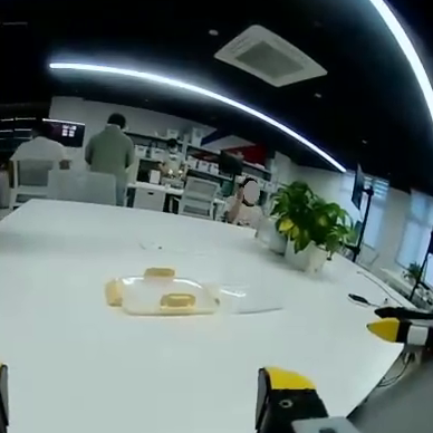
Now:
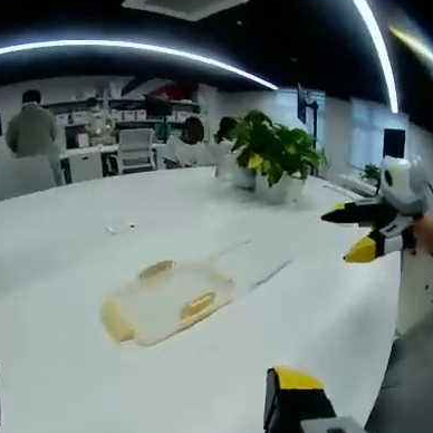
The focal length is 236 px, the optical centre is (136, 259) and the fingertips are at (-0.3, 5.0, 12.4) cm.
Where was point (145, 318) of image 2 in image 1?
[133, 295]
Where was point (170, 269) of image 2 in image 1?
[171, 277]
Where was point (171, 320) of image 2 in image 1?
[153, 303]
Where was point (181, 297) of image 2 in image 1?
[167, 291]
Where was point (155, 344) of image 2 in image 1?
[136, 315]
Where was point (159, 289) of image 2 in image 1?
[156, 285]
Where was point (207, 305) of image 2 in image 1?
[186, 303]
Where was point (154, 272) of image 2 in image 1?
[157, 274]
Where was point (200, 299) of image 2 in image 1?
[180, 295]
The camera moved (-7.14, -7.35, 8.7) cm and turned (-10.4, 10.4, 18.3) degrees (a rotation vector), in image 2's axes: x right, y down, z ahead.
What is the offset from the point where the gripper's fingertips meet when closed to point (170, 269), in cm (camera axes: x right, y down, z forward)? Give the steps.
Match in image 1: (171, 277)
Lens distortion: small
With the camera's turn undone = (171, 277) rotated by (10.4, -10.4, -18.3) degrees = (126, 230)
Parallax in x = 126 - 170 = -44 px
Pixels from centre = 126 - 136 = -10 px
Depth = (focal length * move right - pixels from centre * move ahead) / parallax = (236 * (-7.14) - (-10) * 8.7) / (-44) = (-1685.04 - (-87)) / (-44) = -1598.04 / (-44) = 36.3 cm
Right of the camera = (x - centre x) * depth / focal length = (170 - 136) * 36.3 / 236 = 5.2 cm
Down from the camera = (y - centre y) * depth / focal length = (269 - 259) * 36.3 / 236 = 1.5 cm
From the fingertips = (right, down, depth) - fingertips = (5.2, 1.5, 36.3) - (-0.3, 5.0, 12.4) = (5.5, -3.5, 23.9) cm
Is that point where the fingertips would close? no
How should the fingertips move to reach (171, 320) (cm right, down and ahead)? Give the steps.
Match in image 1: (153, 303)
Lens distortion: small
With the camera's turn undone = (153, 303) rotated by (10.4, -10.4, -18.3) degrees = (117, 260)
Parallax in y = 260 - 320 = -60 px
Pixels from centre = 260 - 259 = 1 px
Depth = (focal length * move down - pixels from centre * move ahead) / parallax = (236 * (-7.35) - 1 * 8.7) / (-60) = (-1734.6 - 8.7) / (-60) = -1743.3 / (-60) = 29.1 cm
Right of the camera ≈ 4.5 cm
Down from the camera ≈ 7.7 cm
From the fingertips = (right, down, depth) - fingertips = (4.5, 7.7, 29.1) - (-0.3, 5.0, 12.4) = (4.8, 2.7, 16.7) cm
Is that point where the fingertips would close? no
